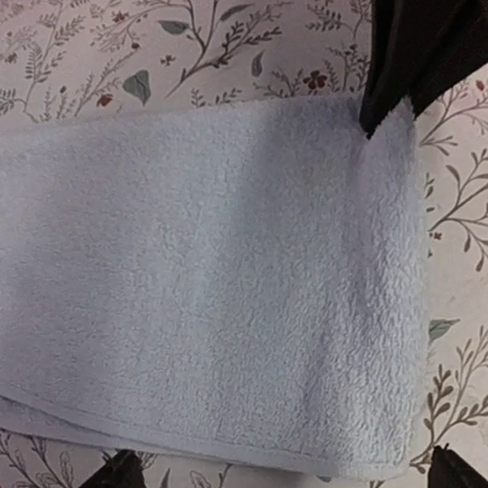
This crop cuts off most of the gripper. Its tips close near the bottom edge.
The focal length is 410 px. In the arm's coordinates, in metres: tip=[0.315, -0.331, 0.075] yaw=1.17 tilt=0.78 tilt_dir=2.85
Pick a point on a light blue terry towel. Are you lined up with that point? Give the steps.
Light blue terry towel: at (190, 283)
Where the gripper would land, going straight down: (303, 448)
Error right in the image ≈ -0.051 m
Error up in the image ≈ 0.071 m
Image right, in the arm's axes = (cos(yaw), sin(yaw)) = (cos(1.17), sin(1.17)) = (0.390, 0.921)
Image up, in the arm's axes = (-sin(yaw), cos(yaw)) = (-0.921, 0.390)
Move = error right × image right + error up × image up = -0.051 × (0.390, 0.921) + 0.071 × (-0.921, 0.390) = (-0.085, -0.019) m
Goal = tip + move = (0.315, -0.331) + (-0.085, -0.019) = (0.230, -0.350) m
Distance to move = √((-0.085)² + (-0.019)²) = 0.087 m
Lined up (within 0.02 m)? 0.087 ≥ 0.02, so no
